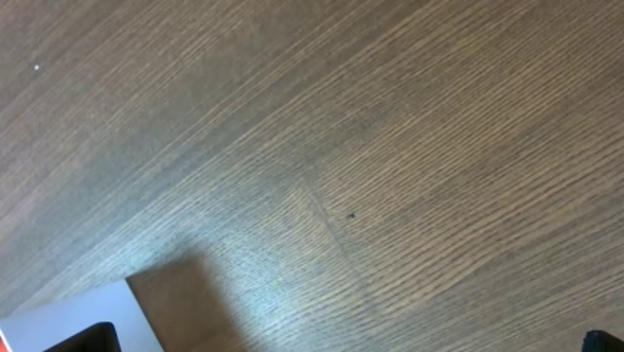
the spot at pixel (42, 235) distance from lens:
374 mm
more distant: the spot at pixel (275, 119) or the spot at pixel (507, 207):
the spot at pixel (275, 119)
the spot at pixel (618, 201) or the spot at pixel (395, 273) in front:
the spot at pixel (618, 201)
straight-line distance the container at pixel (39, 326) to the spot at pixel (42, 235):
116 mm
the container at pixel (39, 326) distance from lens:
278 mm
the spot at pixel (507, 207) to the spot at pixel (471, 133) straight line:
45 mm
